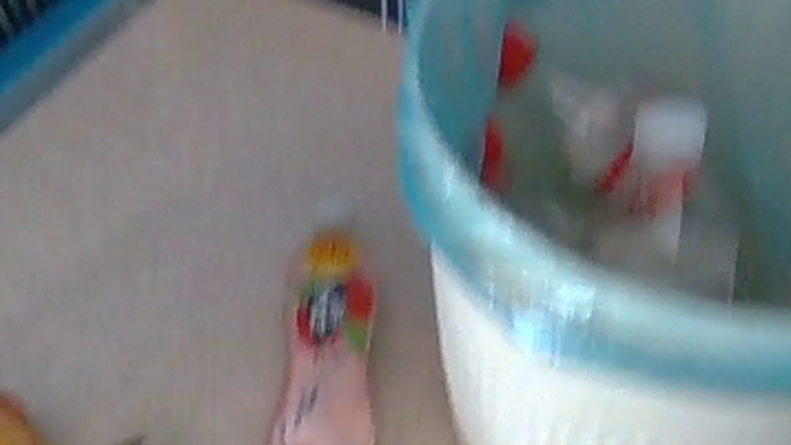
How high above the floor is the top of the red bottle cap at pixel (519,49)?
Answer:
It reaches 257 millimeters.
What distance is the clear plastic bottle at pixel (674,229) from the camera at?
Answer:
The camera is 423 millimeters from the clear plastic bottle at pixel (674,229).
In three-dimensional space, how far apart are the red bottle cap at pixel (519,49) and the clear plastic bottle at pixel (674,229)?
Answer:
approx 117 millimeters
